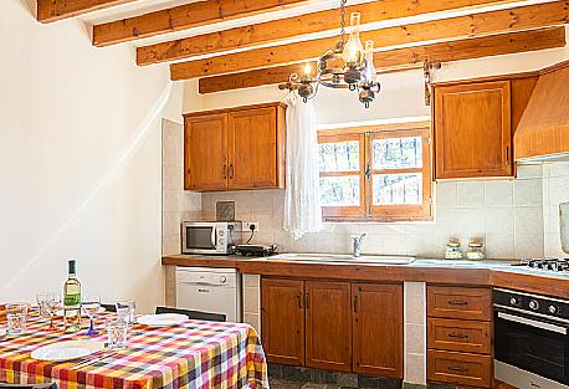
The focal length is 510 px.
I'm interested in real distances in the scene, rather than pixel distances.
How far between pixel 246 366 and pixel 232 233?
255 centimetres

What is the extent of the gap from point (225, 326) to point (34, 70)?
2.10 m

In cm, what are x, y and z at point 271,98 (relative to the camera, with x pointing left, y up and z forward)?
(12, 89, 474)

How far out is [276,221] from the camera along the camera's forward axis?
15.7ft

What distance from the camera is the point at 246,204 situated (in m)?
4.93

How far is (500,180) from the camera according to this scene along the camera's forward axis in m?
3.98

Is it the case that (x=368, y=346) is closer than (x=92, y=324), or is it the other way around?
(x=92, y=324)

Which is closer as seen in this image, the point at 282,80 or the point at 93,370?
the point at 93,370

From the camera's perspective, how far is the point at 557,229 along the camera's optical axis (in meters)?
3.74

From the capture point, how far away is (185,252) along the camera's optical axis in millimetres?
4777

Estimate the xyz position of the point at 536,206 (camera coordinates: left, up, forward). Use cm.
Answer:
(-193, -10, 390)

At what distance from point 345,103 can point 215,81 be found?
132cm

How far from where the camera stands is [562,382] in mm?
2951

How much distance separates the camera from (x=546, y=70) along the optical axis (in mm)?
3511

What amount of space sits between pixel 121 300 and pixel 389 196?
2.41 meters

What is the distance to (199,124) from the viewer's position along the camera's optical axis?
482cm

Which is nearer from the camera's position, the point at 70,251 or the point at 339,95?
the point at 70,251

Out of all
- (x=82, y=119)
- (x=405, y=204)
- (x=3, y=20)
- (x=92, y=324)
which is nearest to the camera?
(x=92, y=324)

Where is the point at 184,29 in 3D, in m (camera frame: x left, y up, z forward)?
(0.68, 1.13, 3.47)

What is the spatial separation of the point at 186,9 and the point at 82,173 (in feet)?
4.43

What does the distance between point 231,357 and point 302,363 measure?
197cm

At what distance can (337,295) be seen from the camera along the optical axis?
3.88 meters

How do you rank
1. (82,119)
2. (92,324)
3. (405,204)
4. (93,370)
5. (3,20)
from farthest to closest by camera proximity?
1. (405,204)
2. (82,119)
3. (3,20)
4. (92,324)
5. (93,370)
